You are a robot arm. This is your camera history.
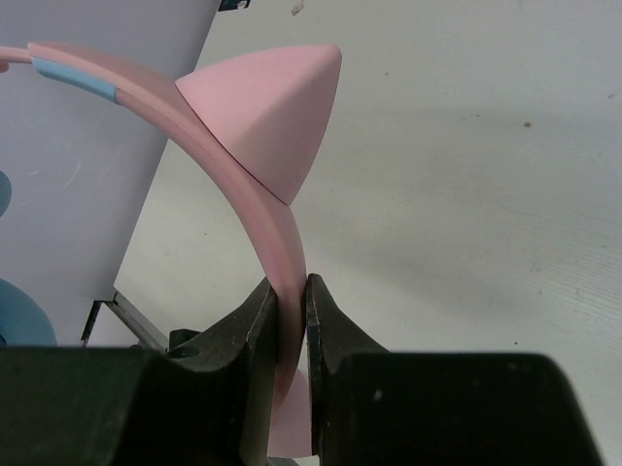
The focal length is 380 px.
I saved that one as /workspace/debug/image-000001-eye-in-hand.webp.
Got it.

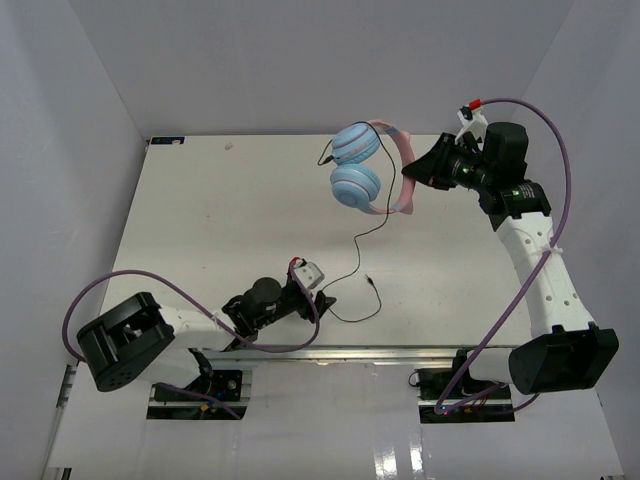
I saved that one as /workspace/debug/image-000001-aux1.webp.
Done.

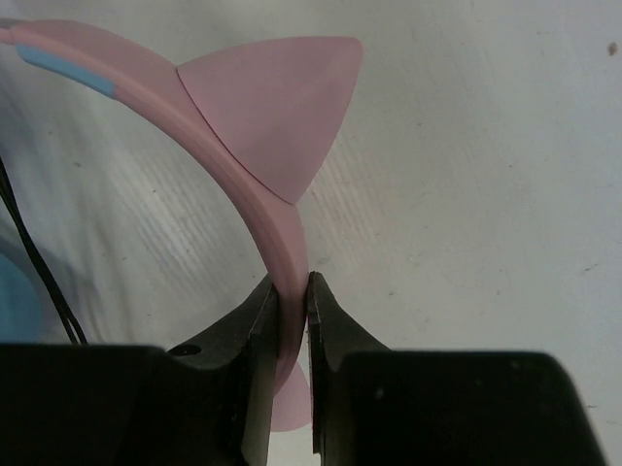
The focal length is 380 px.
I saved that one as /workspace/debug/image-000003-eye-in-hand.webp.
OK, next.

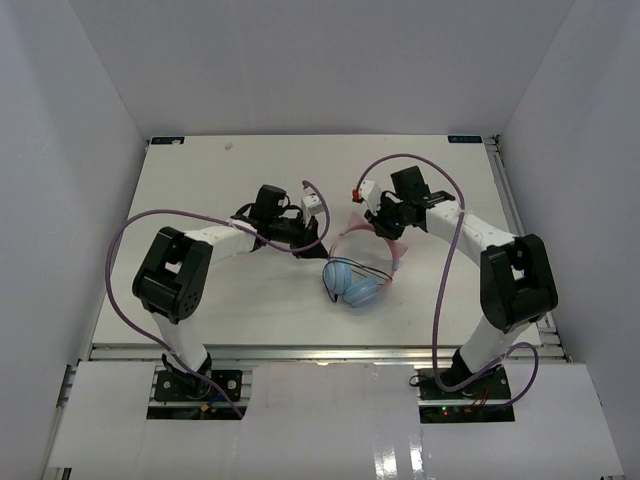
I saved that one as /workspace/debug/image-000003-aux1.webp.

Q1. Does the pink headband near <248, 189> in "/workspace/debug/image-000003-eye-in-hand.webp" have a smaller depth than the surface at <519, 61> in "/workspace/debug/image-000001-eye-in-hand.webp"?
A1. yes

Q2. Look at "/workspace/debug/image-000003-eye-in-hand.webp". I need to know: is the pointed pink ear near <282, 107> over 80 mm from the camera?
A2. yes

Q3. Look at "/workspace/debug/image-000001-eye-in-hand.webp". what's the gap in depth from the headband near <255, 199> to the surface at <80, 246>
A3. approximately 708 mm

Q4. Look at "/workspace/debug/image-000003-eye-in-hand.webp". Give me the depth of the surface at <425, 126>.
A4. approximately 203 mm

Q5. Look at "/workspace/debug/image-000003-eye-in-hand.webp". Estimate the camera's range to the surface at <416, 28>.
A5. approximately 190 mm

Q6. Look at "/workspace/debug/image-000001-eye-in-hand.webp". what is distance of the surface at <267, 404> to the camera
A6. approximately 105 mm

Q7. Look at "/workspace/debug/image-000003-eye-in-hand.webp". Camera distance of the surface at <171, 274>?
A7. approximately 207 mm

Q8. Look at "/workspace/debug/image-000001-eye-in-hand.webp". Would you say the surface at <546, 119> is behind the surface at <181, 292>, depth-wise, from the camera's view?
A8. no

